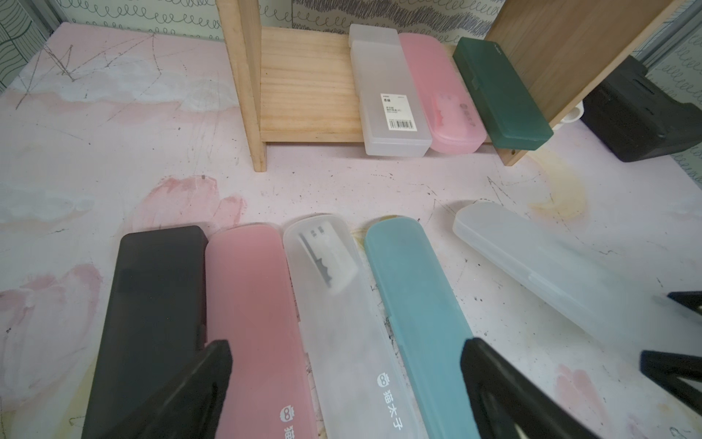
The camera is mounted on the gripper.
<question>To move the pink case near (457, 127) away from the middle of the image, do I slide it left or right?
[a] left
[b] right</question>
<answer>[b] right</answer>
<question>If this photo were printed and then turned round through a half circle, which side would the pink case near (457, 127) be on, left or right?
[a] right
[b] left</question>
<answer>[b] left</answer>
